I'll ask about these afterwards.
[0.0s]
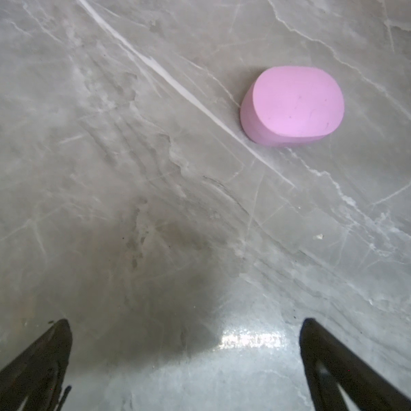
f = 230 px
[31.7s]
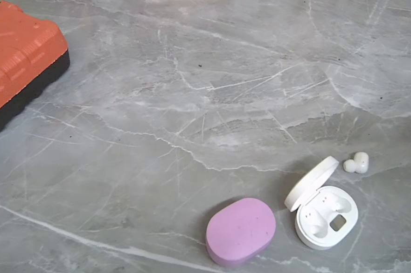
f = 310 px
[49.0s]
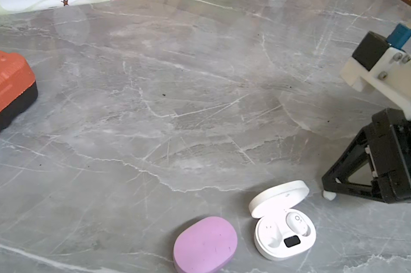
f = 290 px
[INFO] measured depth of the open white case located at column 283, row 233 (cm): 27.1
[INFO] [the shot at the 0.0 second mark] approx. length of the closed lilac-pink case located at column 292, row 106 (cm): 6.2
